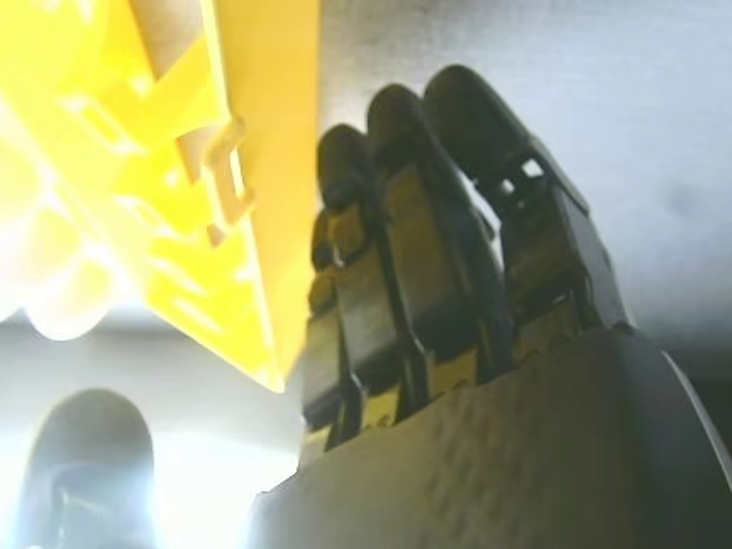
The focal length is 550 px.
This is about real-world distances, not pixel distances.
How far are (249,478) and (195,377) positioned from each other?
0.295 feet

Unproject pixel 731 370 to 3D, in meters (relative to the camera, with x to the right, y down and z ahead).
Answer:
(0.284, 0.075, 0.432)

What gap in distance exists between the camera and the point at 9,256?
0.20 metres

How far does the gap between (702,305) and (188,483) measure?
0.36 m

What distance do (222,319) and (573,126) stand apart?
154 mm

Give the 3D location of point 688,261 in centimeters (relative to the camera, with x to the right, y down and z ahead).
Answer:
(15.9, -0.6, 27.8)

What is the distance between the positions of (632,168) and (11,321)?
439mm

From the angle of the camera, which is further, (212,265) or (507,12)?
(212,265)

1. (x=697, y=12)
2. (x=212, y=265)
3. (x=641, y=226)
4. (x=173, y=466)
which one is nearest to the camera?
(x=697, y=12)

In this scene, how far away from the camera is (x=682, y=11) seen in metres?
0.16

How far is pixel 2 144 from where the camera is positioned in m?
0.17

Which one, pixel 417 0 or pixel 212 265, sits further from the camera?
pixel 212 265

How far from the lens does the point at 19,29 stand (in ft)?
0.45

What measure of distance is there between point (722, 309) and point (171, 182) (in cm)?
31.9

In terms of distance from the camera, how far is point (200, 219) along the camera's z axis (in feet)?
0.53

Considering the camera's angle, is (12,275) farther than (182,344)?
No

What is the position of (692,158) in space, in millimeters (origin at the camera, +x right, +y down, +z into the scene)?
(120, -42, 210)

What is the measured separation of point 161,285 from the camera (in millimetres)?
249

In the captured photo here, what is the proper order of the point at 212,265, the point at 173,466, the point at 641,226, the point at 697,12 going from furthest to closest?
the point at 173,466 → the point at 641,226 → the point at 212,265 → the point at 697,12

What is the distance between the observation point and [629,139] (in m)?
0.20

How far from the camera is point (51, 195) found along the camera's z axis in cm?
19.7

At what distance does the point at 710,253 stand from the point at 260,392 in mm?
312

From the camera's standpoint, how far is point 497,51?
0.563ft
